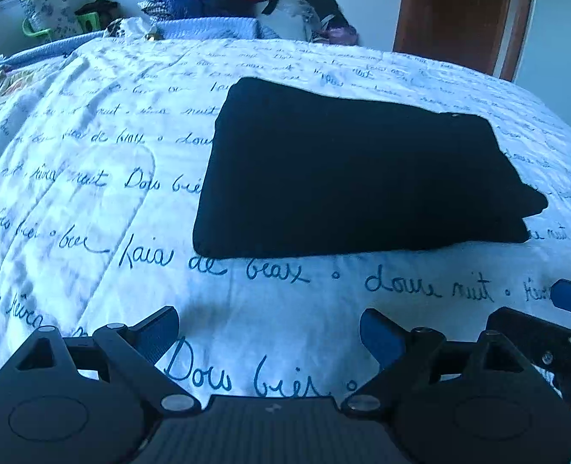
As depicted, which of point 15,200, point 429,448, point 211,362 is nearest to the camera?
point 429,448

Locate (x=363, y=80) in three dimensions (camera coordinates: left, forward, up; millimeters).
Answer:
(-121, 435, 232)

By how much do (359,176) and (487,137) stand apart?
17.3 centimetres

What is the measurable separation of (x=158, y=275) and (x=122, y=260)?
0.098 feet

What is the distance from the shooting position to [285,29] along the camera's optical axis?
1.61 metres

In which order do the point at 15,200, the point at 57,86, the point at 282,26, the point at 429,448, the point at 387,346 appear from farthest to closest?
the point at 282,26 → the point at 57,86 → the point at 15,200 → the point at 387,346 → the point at 429,448

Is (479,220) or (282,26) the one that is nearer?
(479,220)

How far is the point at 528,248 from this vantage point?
20.7 centimetres

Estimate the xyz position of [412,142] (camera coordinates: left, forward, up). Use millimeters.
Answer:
(-107, 243, 74)

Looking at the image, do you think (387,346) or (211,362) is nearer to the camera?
(387,346)

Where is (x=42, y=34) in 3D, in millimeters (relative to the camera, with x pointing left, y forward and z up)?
(1575, 1293, 1321)

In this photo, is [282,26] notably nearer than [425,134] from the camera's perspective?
No

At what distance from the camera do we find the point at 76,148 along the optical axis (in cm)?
26.8

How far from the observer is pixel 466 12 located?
66.17 inches

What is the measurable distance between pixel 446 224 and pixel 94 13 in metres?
2.62

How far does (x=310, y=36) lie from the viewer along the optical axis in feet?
5.67

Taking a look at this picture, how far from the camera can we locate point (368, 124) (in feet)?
0.85

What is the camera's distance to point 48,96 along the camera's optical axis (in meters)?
0.39

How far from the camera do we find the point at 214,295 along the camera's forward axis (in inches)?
6.73

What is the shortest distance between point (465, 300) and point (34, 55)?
1566 millimetres

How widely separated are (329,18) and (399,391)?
223.2cm

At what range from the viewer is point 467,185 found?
21.2cm

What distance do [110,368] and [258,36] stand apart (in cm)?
103.0
